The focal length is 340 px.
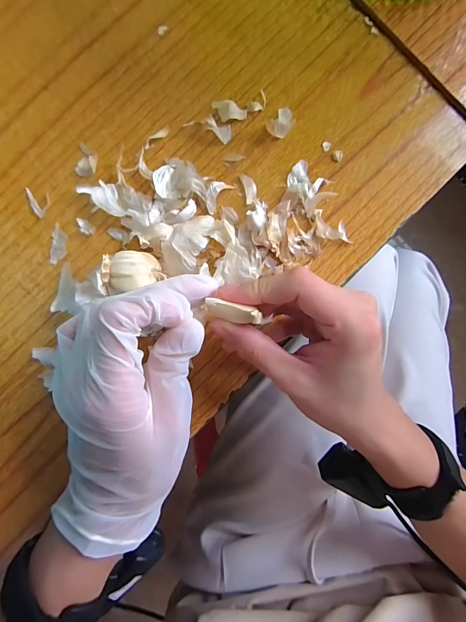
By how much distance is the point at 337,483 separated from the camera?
0.302 m

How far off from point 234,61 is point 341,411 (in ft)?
0.855

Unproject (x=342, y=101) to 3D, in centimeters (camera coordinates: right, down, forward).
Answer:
(8.3, -15.8, 25.9)

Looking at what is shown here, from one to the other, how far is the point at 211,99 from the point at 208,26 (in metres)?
0.055

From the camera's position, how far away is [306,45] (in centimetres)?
25.8

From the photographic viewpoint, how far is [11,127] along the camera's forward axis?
0.830 feet

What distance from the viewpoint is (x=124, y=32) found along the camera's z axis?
0.834 ft

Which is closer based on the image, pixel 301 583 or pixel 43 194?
pixel 43 194

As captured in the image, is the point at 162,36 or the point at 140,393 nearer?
the point at 140,393

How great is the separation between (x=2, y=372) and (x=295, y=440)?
259 millimetres

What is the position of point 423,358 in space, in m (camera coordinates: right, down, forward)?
(0.238, 0.059, 0.427)

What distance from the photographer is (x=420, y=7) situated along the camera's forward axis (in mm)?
255

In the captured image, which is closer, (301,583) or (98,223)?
(98,223)

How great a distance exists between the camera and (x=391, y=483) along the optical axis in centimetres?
25.8

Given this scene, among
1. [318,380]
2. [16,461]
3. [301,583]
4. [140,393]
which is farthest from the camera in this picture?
[301,583]

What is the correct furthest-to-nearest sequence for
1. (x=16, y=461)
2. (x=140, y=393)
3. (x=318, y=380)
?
1. (x=16, y=461)
2. (x=318, y=380)
3. (x=140, y=393)

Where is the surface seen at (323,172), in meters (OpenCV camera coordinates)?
(0.068, -0.104, 0.257)

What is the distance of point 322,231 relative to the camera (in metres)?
0.252

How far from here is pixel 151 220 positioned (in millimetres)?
249

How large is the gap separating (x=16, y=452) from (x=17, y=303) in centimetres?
10.8

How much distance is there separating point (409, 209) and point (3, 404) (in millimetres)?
334

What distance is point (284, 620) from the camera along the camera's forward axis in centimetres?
30.0

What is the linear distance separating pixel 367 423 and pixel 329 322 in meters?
0.082
